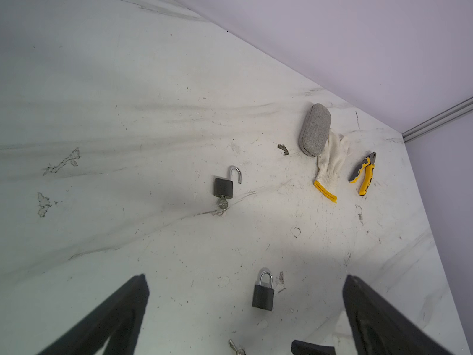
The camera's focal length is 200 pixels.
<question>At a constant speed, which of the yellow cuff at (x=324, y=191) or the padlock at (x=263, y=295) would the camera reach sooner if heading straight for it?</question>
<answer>The padlock.</answer>
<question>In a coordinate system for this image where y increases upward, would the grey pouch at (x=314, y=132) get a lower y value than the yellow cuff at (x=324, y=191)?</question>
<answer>No.</answer>
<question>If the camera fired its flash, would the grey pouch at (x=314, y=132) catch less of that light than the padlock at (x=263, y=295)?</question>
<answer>Yes.</answer>
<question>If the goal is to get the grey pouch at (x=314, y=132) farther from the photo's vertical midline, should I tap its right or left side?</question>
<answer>Left.</answer>
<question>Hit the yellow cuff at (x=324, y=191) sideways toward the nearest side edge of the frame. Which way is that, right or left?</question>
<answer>Right.</answer>
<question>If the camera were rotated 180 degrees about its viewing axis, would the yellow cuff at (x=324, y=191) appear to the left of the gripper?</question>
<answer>Yes.</answer>
